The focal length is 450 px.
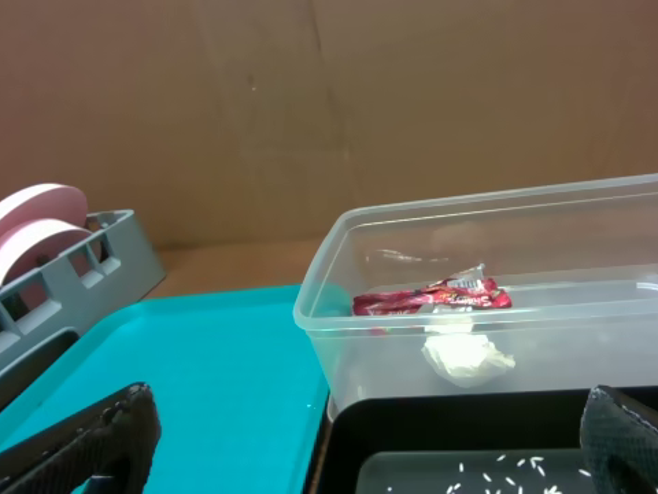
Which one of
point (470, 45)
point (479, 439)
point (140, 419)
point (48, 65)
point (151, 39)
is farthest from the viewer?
point (48, 65)

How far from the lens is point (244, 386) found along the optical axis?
400mm

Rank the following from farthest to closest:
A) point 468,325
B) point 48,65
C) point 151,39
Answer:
point 48,65 → point 151,39 → point 468,325

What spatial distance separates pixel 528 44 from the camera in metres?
0.480

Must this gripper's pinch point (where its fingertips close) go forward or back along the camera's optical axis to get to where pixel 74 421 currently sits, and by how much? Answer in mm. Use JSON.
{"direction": "back", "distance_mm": 18}

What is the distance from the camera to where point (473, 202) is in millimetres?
400

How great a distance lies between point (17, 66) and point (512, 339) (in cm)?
76.9

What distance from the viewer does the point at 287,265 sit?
2.023 ft

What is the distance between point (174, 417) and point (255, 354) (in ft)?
0.293

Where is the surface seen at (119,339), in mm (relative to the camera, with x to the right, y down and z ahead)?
(-234, 104, 522)

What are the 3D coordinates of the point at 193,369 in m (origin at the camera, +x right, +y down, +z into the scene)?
(-0.128, 0.118, 0.439)

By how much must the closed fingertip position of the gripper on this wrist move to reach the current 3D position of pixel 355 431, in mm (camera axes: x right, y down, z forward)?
(10, 87, 197)

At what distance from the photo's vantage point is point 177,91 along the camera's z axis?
0.624 metres

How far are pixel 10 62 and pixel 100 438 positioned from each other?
79.1cm

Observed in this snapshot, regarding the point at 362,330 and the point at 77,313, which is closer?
the point at 362,330

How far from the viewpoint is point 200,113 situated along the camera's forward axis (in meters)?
0.630

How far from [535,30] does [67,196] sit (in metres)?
0.590

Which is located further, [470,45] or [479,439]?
[470,45]

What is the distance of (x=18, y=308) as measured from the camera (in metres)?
0.474

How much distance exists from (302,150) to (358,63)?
0.139 m

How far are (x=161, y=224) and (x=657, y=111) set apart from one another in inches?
28.01

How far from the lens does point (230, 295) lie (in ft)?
1.732

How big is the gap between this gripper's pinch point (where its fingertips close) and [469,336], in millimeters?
178

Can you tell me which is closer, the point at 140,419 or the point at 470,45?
the point at 140,419

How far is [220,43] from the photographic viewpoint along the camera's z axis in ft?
1.888

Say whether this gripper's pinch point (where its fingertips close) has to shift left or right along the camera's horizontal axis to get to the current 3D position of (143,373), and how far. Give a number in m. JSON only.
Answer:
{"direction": "left", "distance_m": 0.188}

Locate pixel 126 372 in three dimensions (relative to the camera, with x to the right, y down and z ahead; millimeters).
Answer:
(-199, 125, 460)
